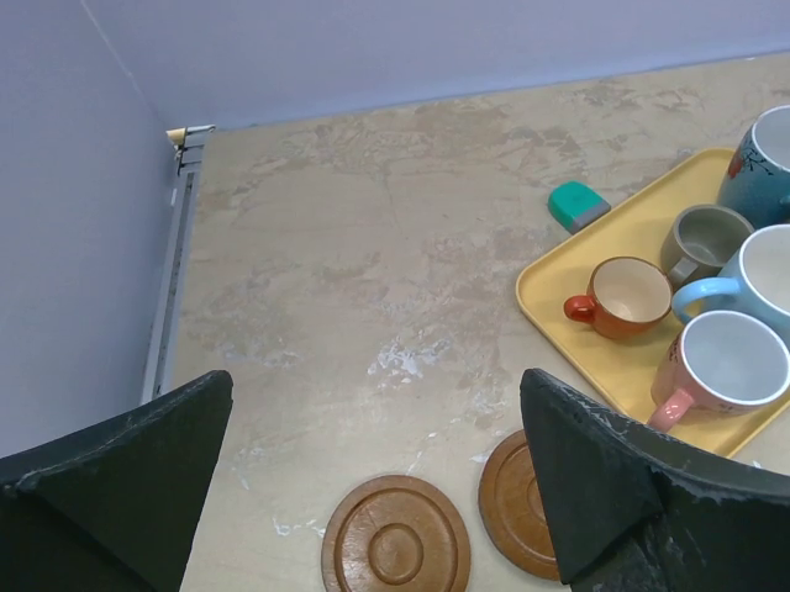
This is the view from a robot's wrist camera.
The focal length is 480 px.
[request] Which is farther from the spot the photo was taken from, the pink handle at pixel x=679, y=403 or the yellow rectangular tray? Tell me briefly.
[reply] The yellow rectangular tray is deeper.
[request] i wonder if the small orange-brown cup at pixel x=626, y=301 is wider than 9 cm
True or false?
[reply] False.
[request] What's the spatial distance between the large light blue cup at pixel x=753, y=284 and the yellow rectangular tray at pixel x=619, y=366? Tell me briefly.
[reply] I'd say 11.7 cm.
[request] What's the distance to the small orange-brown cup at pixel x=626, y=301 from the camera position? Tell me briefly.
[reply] Approximately 39.3 cm.
